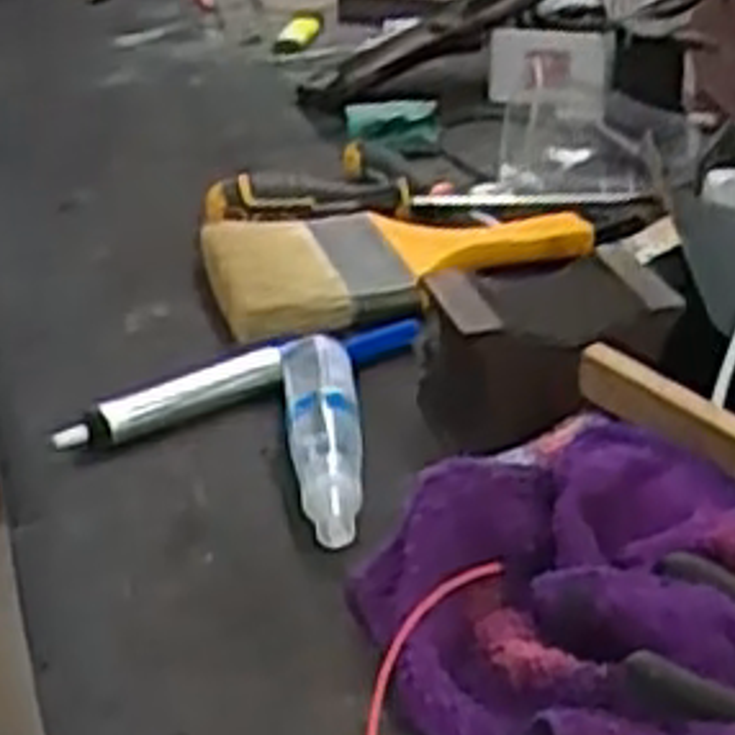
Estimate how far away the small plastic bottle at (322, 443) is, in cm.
62.7
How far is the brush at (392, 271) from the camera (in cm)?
78.1
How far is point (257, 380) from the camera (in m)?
0.669
